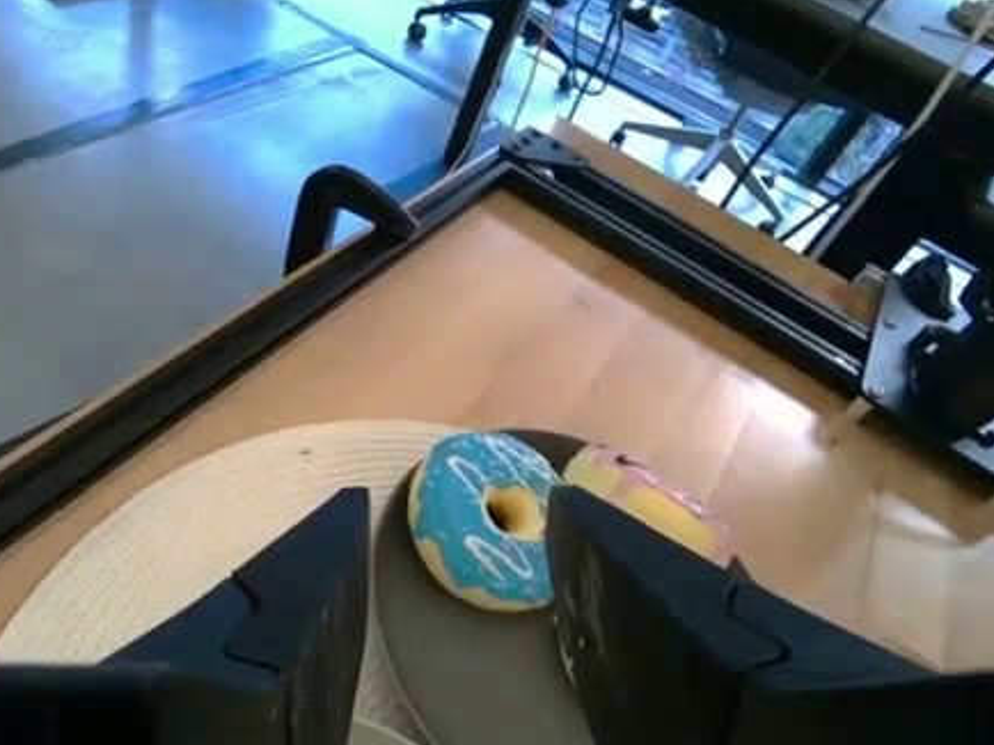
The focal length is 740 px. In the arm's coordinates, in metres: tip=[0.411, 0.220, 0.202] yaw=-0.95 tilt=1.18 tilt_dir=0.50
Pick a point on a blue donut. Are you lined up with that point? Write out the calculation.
Blue donut: at (486, 519)
Going straight down, the gripper lands: below the image
Offset right in the image ≈ 0.074 m
Offset up in the image ≈ 0.129 m
Image right, in the arm's axes = (cos(yaw), sin(yaw)) = (cos(-0.95), sin(-0.95)) = (0.582, -0.813)
Image up, in the arm's axes = (-sin(yaw), cos(yaw)) = (0.813, 0.582)
Move = offset right · image right + offset up · image up = 0.074 · (0.582, -0.813) + 0.129 · (0.813, 0.582) = (0.148, 0.015) m
New position = tip + move = (0.411, 0.220) + (0.148, 0.015) = (0.559, 0.235) m
Distance to move = √(0.148² + 0.015²) = 0.149 m
Lined up (within 0.02 m)? 0.149 ≥ 0.02, so no
